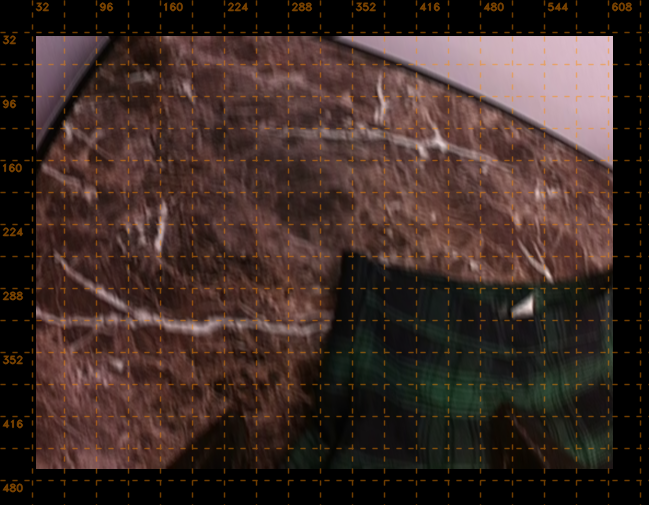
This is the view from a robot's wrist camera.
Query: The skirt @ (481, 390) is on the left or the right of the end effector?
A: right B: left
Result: A
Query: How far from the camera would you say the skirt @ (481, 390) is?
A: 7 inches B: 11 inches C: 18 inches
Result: B
